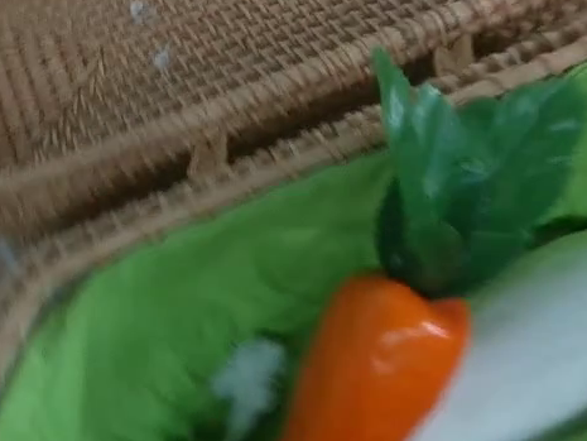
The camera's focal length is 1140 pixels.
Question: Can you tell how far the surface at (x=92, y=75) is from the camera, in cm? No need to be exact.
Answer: 44 centimetres

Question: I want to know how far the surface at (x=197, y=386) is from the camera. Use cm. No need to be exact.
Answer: 36 centimetres

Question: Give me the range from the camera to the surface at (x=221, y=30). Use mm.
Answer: 437 millimetres

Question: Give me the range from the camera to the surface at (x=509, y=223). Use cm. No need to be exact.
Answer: 32 centimetres

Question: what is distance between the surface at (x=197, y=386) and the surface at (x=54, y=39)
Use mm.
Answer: 162 millimetres

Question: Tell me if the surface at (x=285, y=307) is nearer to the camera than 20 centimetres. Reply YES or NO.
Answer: NO

